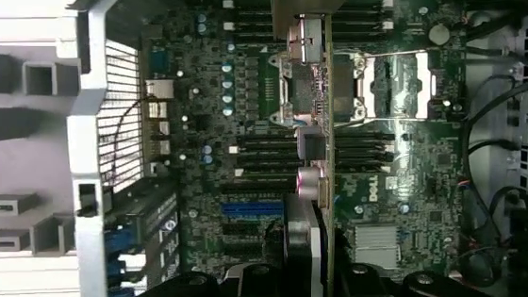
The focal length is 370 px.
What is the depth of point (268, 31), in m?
0.353
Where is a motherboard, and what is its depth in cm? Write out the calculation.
Pixel: (237, 98)
Opposite edges: (151, 136), (458, 136)
Size in pixels = 458 − 151 = 307 px
Real size ≈ 29.8 cm
Depth = focal length × real size / size in pixels = 370 × 29.8 / 307 = 35.9 cm
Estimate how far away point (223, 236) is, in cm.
36.9
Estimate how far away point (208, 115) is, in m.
0.359
